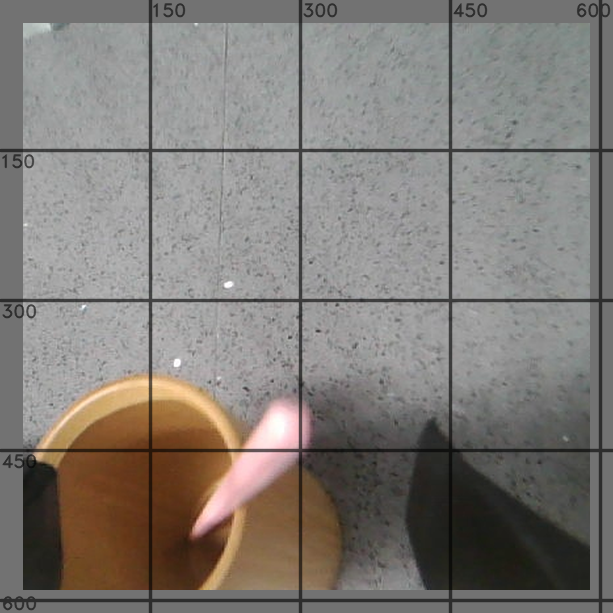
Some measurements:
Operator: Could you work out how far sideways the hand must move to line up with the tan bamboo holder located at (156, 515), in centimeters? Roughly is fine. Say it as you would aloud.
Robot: left by three centimetres
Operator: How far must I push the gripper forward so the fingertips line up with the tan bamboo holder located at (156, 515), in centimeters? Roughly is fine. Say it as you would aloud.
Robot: fourteen centimetres
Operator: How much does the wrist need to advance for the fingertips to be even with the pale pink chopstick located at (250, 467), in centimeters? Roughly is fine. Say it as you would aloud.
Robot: two centimetres
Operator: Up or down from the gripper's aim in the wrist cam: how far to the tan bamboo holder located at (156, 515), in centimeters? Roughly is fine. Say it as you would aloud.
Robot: down by eleven centimetres
